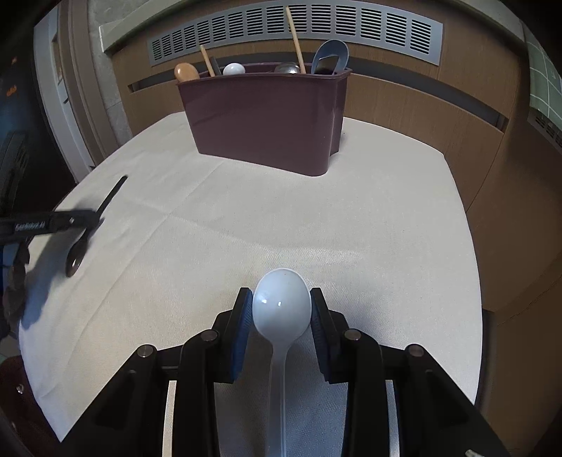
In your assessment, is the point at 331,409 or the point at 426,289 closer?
the point at 331,409

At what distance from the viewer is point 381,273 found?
141mm

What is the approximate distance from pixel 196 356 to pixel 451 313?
0.538 feet

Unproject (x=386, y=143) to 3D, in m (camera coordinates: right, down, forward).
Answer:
(0.154, -0.137, 0.263)

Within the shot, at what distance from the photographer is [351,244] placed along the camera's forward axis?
0.518 feet

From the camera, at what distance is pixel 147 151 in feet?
0.96

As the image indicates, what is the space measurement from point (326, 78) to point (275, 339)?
182mm

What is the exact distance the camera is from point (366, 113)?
11.50 inches

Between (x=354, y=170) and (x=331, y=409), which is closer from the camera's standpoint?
(x=331, y=409)

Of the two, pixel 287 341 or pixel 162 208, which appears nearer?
pixel 287 341

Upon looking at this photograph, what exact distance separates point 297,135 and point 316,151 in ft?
0.08

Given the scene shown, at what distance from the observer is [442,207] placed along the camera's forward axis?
181 millimetres

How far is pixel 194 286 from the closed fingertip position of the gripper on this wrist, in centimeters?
6.2

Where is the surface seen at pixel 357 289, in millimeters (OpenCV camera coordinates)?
(52, 34, 135)

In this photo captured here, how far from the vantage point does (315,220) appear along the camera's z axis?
0.571ft

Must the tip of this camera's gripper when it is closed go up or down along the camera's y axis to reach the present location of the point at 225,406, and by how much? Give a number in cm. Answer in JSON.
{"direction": "down", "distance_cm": 5.7}

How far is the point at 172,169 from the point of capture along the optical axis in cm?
24.0

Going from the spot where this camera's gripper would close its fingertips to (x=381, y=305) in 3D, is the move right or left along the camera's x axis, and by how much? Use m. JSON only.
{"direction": "right", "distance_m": 0.066}

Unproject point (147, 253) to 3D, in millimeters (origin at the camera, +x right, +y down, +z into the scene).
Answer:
(-112, 13, 159)

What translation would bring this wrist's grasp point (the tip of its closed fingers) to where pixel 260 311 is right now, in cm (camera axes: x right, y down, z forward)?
(-1.1, 0.2, -2.1)

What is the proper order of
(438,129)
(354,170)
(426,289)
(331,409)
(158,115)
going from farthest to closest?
1. (158,115)
2. (438,129)
3. (354,170)
4. (426,289)
5. (331,409)

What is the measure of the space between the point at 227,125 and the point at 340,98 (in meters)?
0.12

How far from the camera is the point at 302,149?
19.2cm

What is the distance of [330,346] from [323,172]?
17.9cm

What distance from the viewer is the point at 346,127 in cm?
29.1

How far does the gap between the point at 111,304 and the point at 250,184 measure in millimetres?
170

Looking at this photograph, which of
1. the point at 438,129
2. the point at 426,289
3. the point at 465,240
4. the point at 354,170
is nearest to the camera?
the point at 426,289
